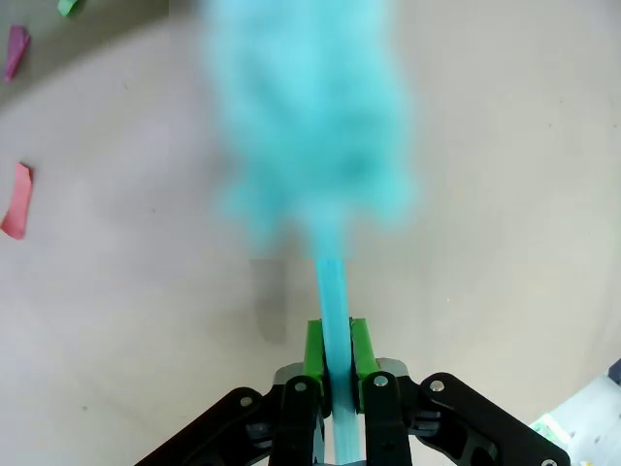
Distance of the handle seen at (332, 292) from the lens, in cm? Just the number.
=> 11.6
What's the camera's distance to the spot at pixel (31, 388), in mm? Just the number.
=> 198
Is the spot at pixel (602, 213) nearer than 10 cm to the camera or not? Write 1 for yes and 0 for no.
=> 0
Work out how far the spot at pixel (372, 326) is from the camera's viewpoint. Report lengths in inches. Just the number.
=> 8.8
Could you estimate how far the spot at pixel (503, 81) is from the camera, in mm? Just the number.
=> 206
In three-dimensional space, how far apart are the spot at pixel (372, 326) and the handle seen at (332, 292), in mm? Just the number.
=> 120
